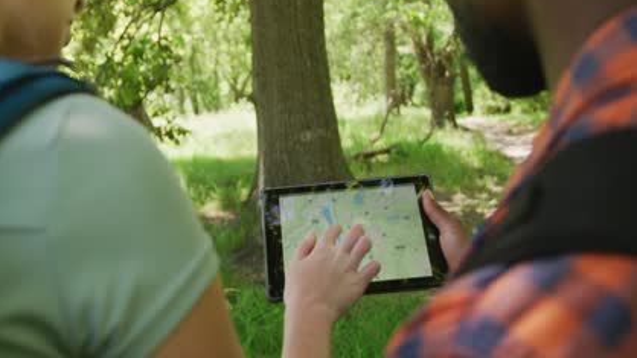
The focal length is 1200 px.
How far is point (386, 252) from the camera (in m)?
1.674
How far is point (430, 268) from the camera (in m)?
1.658
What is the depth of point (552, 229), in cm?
130.8
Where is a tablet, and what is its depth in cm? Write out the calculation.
Position in the image: (346, 210)
Opposite edges: (262, 218), (438, 238)
Size in the image = √((438 − 262)² + (238 − 218)²) = 177 px
Actual size ≈ 24.5 cm
Distance = focal length × actual size / size in the image = 1200 × 24.5 / 177 = 166.1 cm
